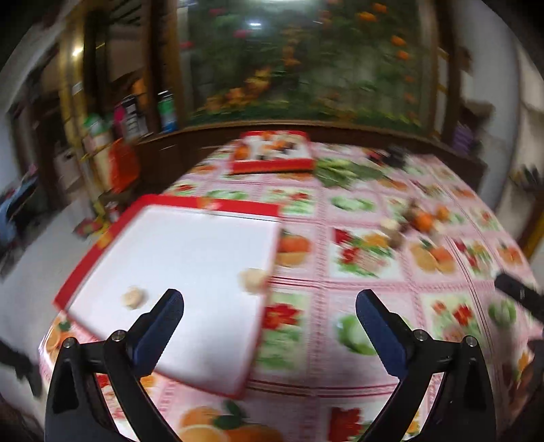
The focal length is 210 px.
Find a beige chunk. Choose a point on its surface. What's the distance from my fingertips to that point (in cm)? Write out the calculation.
Where the fingertips would meet: pixel (269, 284), depth ≈ 13.1 cm
Beige chunk: pixel (254, 279), depth ≈ 21.5 cm
Forward = object depth - fingertip depth = 21.5 - 13.1 = 8.4 cm
Right of the fingertips ≈ -1.6 cm
Down from the fingertips ≈ 1.7 cm
Total distance = √(forward² + right² + down²) = √(8.4² + (-1.6)² + 1.7²) = 8.7 cm
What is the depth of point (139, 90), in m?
1.238
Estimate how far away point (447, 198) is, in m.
0.383
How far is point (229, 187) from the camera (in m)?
0.432
